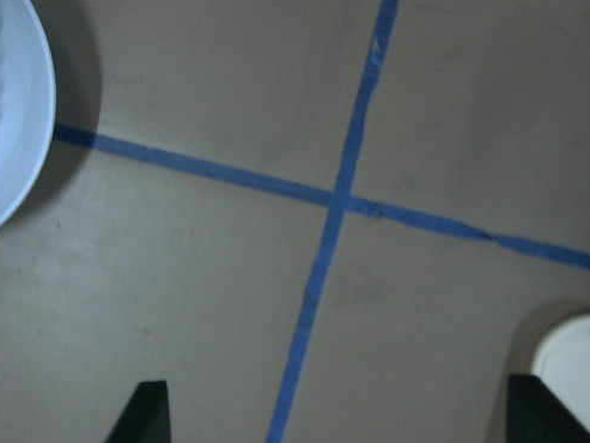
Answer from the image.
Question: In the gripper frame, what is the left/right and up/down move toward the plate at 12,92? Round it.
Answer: It's 18 cm left and 10 cm up in the gripper's frame.

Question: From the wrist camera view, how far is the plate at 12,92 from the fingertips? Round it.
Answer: About 27 cm straight-line.

